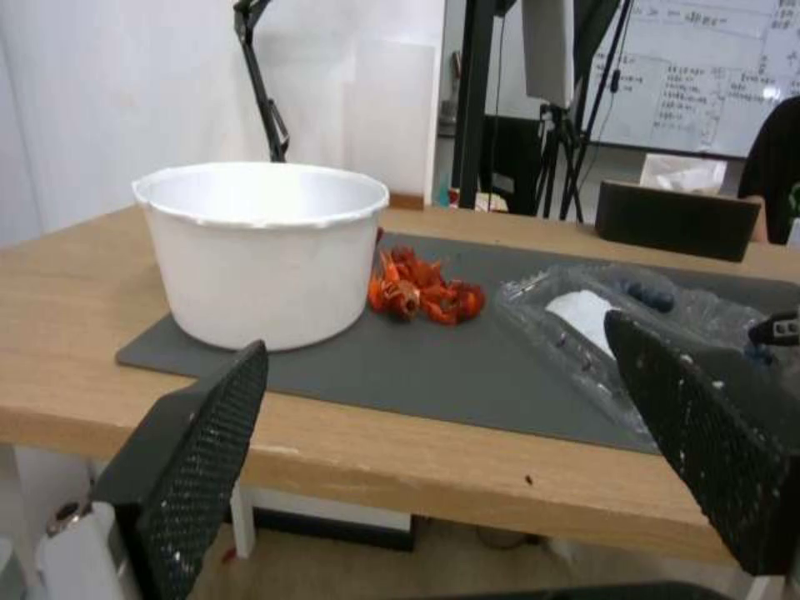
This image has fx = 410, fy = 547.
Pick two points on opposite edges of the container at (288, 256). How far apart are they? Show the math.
Actual size ≈ 17.3 cm
Edge pixels: (157, 256), (372, 256)
Apparent size = 372 - 157 = 215 px
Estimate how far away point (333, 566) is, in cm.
108.0
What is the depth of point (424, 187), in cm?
79.7
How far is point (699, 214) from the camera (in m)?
0.669
